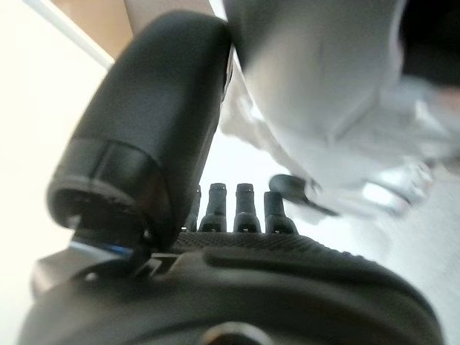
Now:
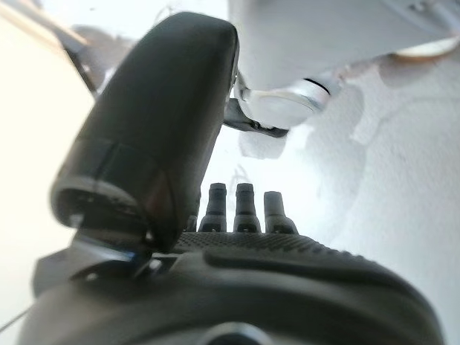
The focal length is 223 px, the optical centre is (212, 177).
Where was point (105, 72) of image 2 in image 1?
hidden
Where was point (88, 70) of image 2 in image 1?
hidden
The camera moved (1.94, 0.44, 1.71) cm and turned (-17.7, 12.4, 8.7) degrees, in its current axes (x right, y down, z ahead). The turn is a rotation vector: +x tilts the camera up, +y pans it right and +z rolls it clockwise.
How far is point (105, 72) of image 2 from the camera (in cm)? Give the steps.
Match in image 1: hidden, so can't triangulate
Estimated depth ~ 70.9 cm
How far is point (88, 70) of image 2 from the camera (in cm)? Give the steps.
Match in image 1: hidden, so can't triangulate
Estimated depth ~ 71.3 cm
